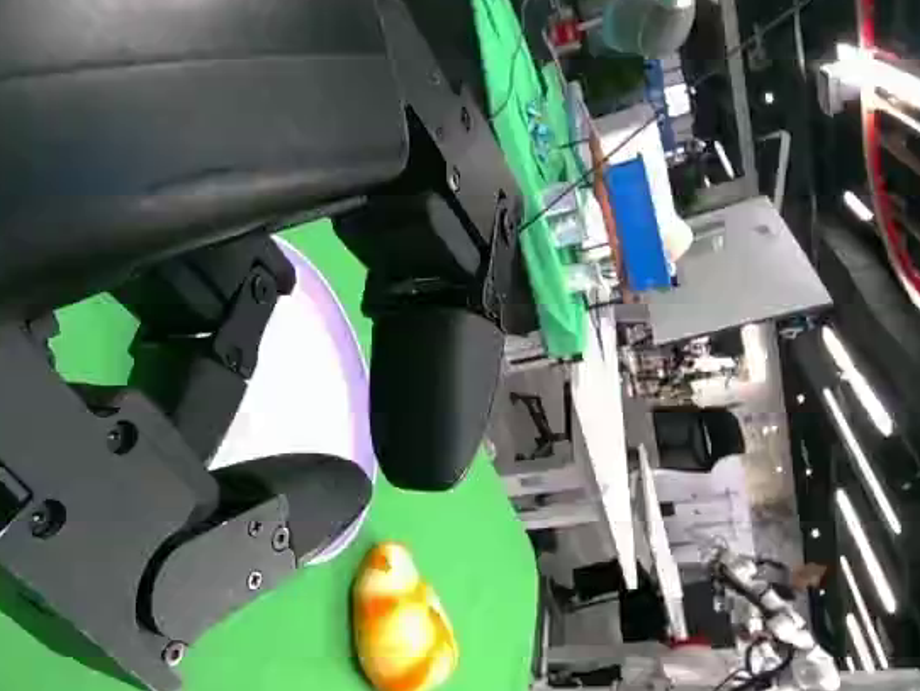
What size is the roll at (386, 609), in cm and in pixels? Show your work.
Real size ≈ 9.6 cm
Edge pixels: (362, 561), (427, 690)
Apparent size = √((427 - 362)² + (690 - 561)²) = 144 px
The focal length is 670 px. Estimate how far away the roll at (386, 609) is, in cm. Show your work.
Depth = focal length · real size / apparent size = 670 · 9.6 / 144 = 44.7 cm
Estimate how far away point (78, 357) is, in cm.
28.8
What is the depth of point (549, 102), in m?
1.337
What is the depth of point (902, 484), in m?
4.319
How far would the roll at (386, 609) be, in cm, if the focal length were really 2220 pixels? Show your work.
Depth = focal length · real size / apparent size = 2220 · 9.6 / 144 = 148.0 cm
